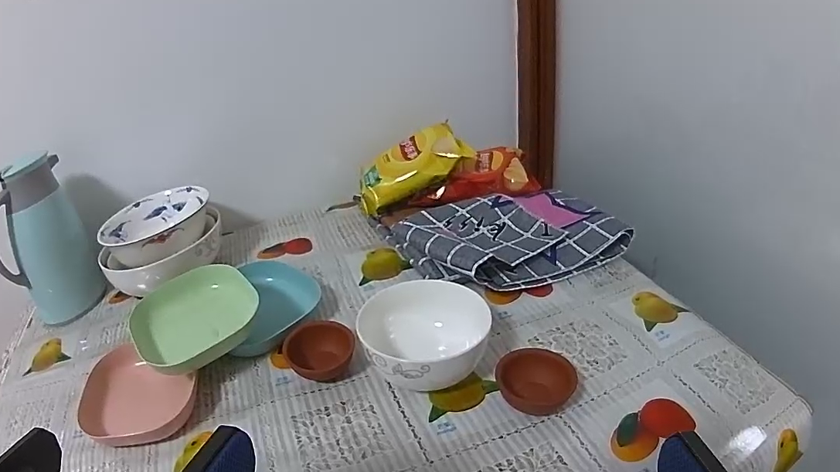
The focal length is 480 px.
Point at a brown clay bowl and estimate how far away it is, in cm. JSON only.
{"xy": [535, 381], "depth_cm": 42.7}
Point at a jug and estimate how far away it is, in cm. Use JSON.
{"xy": [54, 252], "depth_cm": 48.1}
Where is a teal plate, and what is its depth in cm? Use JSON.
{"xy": [290, 293], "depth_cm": 54.7}
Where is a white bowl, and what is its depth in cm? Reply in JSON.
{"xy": [423, 331], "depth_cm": 47.6}
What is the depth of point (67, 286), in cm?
51.0
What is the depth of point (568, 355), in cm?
46.0
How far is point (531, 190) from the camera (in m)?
0.69
